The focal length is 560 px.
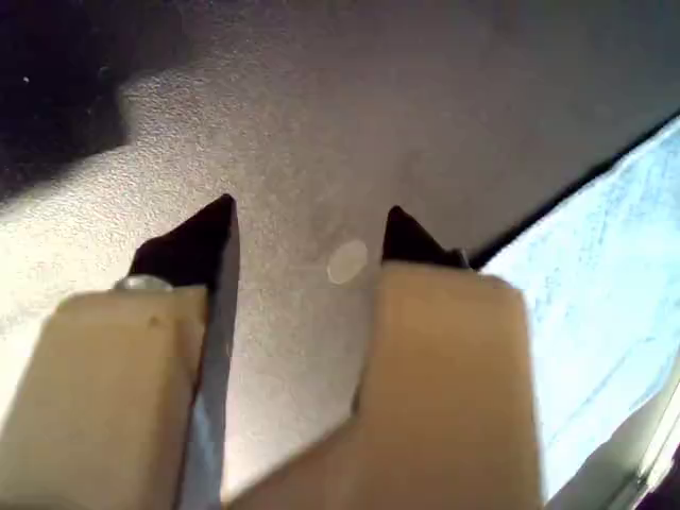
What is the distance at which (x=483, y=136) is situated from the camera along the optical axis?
252 millimetres

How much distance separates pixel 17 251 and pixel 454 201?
184 mm

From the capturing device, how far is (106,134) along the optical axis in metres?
0.171

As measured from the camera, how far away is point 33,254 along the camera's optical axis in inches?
7.14

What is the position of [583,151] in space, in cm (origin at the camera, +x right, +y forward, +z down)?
(14.2, 29.2, -5.9)

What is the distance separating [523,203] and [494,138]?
50 millimetres

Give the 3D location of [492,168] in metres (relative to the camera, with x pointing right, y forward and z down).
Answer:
(0.085, 0.264, -0.045)

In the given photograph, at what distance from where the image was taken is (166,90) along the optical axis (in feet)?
0.570

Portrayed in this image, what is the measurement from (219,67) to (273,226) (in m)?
0.066

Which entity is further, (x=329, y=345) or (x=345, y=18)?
(x=329, y=345)

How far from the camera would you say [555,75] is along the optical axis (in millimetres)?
254

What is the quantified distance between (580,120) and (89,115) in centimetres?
23.2

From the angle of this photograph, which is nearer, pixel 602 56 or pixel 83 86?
pixel 83 86

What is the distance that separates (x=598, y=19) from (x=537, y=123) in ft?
0.169

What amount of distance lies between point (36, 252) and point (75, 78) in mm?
59

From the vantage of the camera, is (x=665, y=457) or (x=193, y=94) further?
(x=665, y=457)

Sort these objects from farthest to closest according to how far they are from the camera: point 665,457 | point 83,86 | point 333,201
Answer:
point 665,457, point 333,201, point 83,86

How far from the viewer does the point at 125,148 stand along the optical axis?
177 mm

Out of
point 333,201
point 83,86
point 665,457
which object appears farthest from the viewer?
point 665,457

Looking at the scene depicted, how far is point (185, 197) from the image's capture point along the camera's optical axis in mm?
196

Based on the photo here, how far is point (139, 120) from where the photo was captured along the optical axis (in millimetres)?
174

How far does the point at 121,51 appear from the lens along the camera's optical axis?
162mm

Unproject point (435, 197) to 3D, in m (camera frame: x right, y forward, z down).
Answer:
(0.056, 0.255, -0.030)
